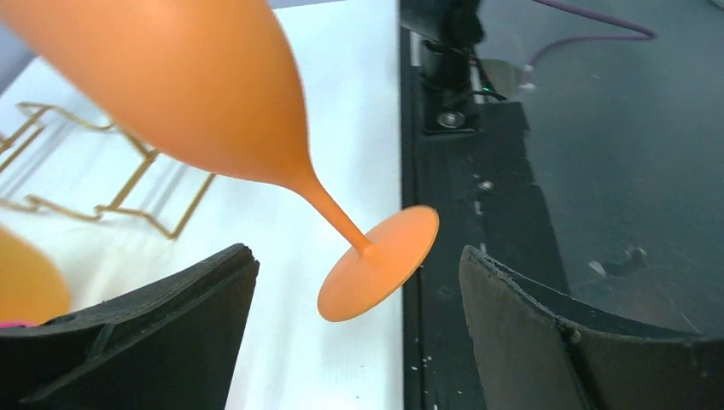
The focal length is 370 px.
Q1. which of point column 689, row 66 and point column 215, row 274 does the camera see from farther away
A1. Between point column 689, row 66 and point column 215, row 274, the object deeper in the scene is point column 689, row 66.

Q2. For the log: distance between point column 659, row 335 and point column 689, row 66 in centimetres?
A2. The estimated distance from point column 689, row 66 to point column 659, row 335 is 57.9 cm.

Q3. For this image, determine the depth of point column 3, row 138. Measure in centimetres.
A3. Relative to the camera, point column 3, row 138 sits at a depth of 55.4 cm.

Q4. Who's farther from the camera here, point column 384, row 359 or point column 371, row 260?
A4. Of the two, point column 384, row 359 and point column 371, row 260, the farther is point column 384, row 359.

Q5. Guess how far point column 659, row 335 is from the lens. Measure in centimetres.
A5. The distance between the lens and point column 659, row 335 is 6.3 cm.

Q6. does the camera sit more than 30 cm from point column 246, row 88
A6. no

